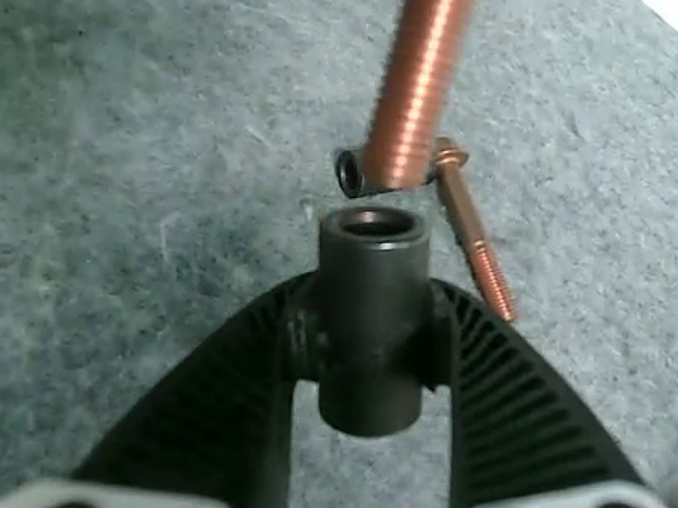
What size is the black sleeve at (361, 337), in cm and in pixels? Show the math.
Physical span ≈ 3.9 cm
Opposite edges: (361, 206), (361, 436)
Span in the image = 436 - 206 = 230 px
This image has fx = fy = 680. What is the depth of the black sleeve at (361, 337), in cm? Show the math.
Distance from the camera = focal length · physical span / span in the image = 680 · 3.9 / 230 = 11.5 cm
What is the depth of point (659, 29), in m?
0.444
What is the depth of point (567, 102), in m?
0.346
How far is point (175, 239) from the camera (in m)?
0.204
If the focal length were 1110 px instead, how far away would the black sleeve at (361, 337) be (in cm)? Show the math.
Distance from the camera = focal length · physical span / span in the image = 1110 · 3.9 / 230 = 18.8 cm
